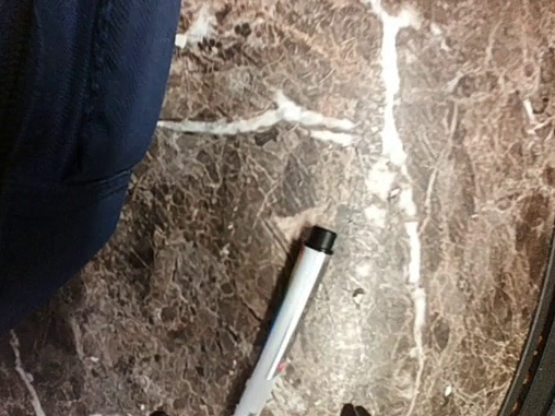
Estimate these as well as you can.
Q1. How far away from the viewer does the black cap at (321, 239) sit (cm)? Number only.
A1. 12.6

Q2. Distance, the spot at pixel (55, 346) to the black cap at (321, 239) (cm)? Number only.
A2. 11.3

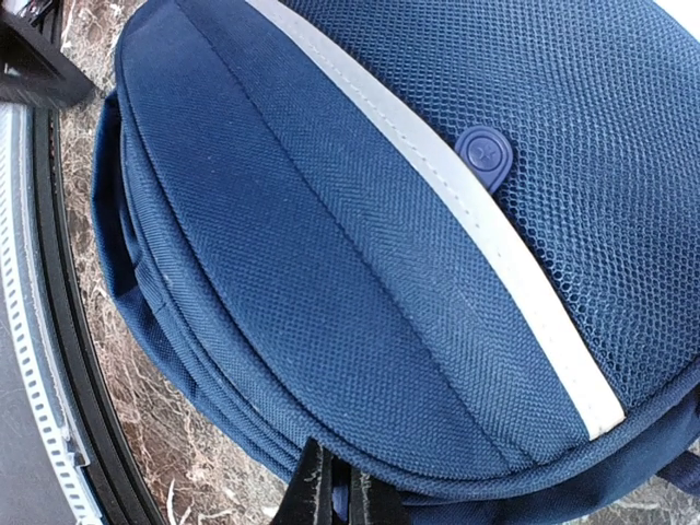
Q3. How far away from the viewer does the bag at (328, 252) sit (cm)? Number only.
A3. 8.7

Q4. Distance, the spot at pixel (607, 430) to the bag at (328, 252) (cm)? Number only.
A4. 7.7

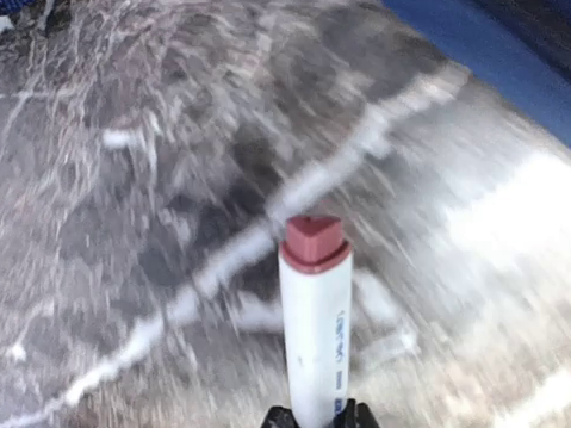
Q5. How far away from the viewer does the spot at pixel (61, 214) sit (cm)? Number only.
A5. 9.9

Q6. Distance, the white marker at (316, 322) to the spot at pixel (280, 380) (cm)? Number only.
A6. 5.0

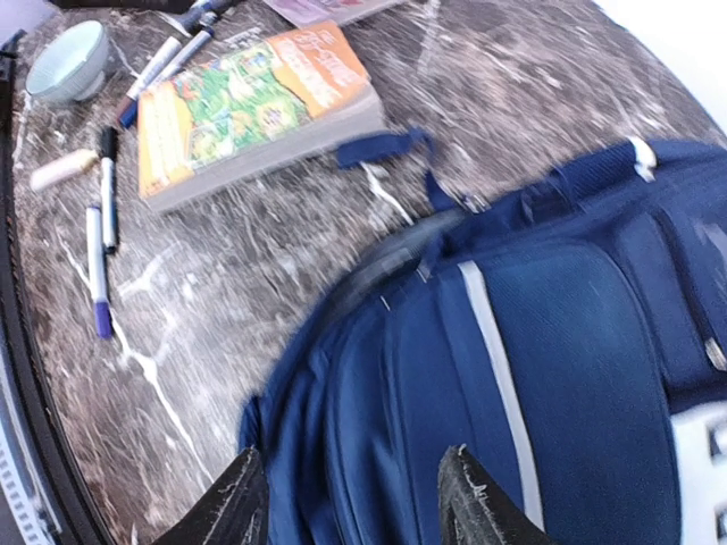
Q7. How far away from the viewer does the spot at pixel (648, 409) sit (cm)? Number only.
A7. 15.7

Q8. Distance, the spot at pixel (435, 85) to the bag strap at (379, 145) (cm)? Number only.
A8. 8.4

